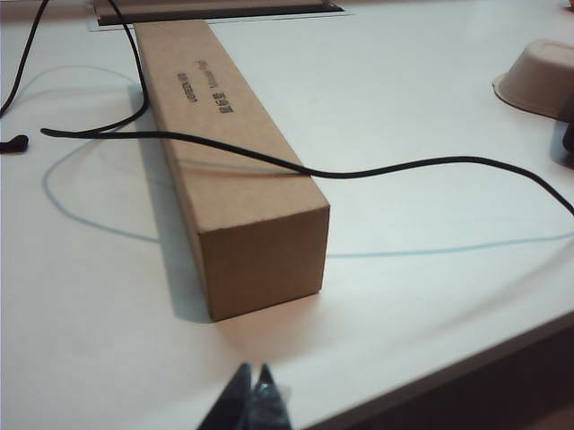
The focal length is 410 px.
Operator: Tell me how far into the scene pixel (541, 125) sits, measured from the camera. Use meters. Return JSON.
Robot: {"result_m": 0.420}
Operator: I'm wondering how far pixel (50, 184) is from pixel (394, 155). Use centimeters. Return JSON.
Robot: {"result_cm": 27.5}
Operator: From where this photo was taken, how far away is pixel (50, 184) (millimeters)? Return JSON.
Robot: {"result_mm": 298}
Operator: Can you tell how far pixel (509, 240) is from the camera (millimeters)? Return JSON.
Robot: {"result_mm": 287}
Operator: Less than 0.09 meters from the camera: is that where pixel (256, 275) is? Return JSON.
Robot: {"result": false}
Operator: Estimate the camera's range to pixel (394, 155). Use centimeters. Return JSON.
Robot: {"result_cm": 36.1}
